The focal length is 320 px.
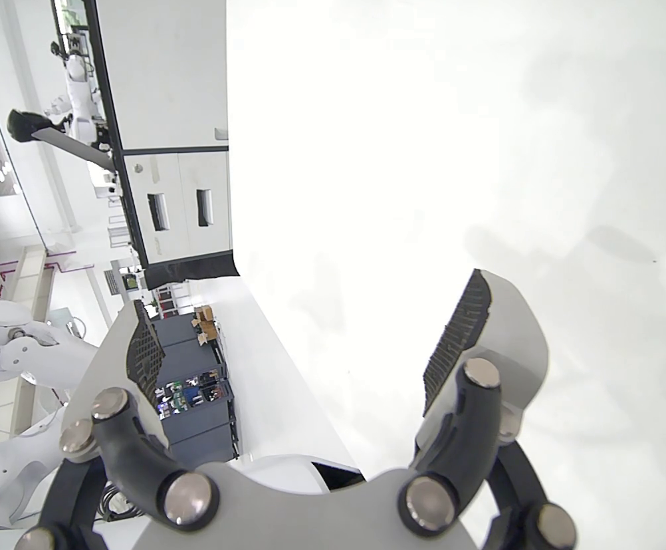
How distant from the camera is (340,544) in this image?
0.05 m

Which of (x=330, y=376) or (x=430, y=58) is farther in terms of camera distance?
(x=330, y=376)

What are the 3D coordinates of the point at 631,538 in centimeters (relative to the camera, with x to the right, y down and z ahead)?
(17.0, 14.8, 16.1)

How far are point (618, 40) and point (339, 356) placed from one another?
37.1cm

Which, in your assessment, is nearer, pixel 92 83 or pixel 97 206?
pixel 92 83

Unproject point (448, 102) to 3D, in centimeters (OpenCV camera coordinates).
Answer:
(7.7, -11.7, 21.6)

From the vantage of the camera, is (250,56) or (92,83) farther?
(92,83)

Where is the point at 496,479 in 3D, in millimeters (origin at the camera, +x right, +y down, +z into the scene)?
(43, 54, 81)

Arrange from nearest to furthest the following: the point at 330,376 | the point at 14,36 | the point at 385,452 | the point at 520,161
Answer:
the point at 520,161
the point at 385,452
the point at 330,376
the point at 14,36

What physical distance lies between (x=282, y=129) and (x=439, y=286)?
0.31 m

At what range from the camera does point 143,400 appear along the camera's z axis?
76 millimetres

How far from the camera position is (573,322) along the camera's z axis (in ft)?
0.58

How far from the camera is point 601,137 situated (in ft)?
0.49

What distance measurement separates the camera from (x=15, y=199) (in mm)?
5000

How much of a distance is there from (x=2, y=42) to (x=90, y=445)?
6867 mm

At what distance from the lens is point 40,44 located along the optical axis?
13.310 feet

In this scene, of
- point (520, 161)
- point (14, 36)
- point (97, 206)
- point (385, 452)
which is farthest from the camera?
point (97, 206)

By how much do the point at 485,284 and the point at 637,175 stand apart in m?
0.12

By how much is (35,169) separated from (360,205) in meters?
7.04

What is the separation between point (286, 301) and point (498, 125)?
411 mm

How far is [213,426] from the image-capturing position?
4.22 meters

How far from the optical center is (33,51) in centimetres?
405.2

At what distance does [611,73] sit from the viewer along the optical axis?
0.14m
